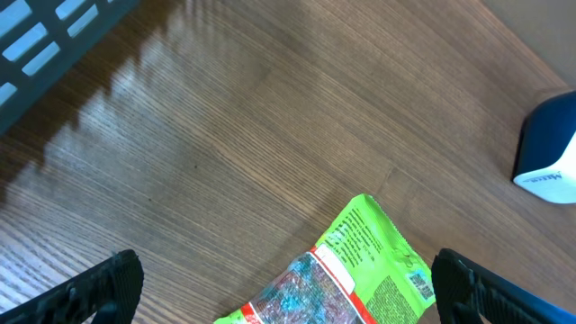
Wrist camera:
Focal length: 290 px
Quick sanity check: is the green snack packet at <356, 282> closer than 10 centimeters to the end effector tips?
No.
